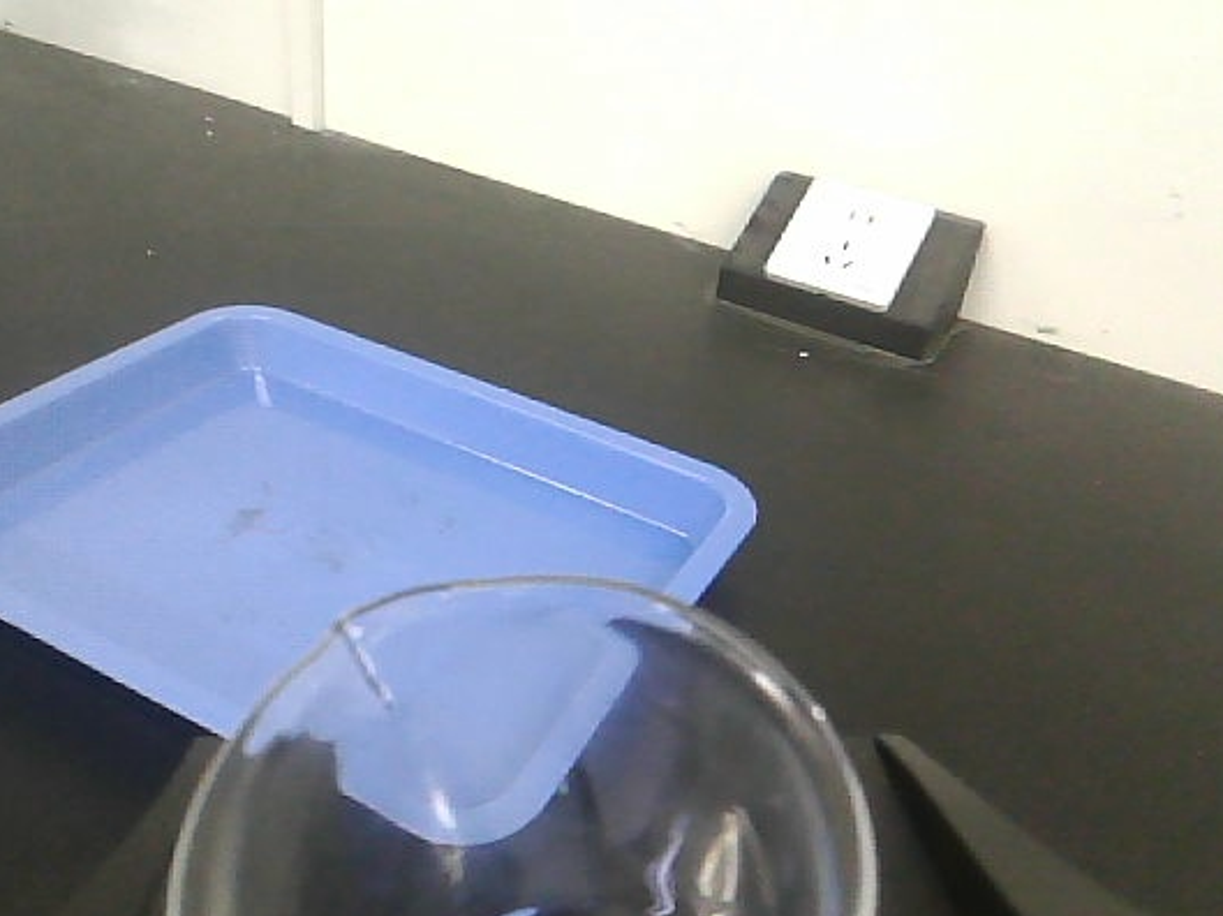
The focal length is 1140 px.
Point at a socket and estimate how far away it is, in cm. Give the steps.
Position in the image: (814, 294)
Edge pixels: (742, 232), (962, 295)
Span in the image = sqrt((962 - 742)^2 + (295 - 232)^2) = 229 px
Physical span ≈ 15.1 cm
Depth = focal length * physical span / span in the image = 1140 * 15.1 / 229 = 75.2 cm
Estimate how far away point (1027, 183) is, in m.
0.745
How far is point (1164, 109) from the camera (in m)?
0.689
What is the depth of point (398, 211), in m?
0.870
